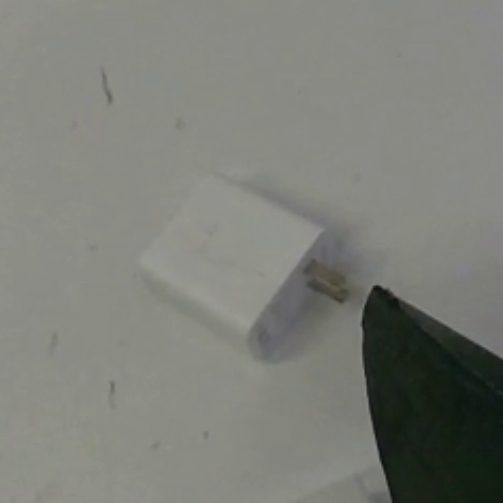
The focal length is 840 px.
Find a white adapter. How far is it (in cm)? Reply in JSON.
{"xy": [241, 263], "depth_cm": 31.9}
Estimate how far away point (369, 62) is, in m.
0.387
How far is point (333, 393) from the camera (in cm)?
31.5
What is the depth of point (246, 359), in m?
0.331
